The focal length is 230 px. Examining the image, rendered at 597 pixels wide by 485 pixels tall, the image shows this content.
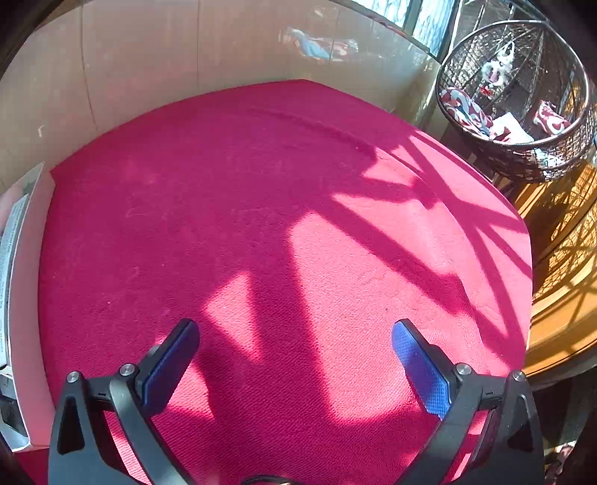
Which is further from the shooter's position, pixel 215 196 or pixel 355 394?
pixel 215 196

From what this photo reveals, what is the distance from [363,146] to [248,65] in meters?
0.318

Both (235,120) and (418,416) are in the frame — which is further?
(235,120)

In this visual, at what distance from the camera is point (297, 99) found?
29.3 centimetres

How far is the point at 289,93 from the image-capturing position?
0.305m

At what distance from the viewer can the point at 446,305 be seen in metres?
0.154

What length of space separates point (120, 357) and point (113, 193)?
0.137m

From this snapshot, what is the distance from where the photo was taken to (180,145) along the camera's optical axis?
19.2 cm

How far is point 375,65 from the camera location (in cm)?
62.1

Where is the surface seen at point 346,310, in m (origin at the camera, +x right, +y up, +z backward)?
(0.032, -0.036, -0.139)

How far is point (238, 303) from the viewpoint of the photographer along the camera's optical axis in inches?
5.05

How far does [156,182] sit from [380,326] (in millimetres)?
204

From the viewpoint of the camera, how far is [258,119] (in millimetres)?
240

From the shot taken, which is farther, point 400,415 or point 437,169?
point 437,169

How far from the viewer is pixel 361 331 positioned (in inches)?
5.25

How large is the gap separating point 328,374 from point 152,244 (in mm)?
138

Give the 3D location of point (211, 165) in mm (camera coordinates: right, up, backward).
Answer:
(-75, 78, -184)
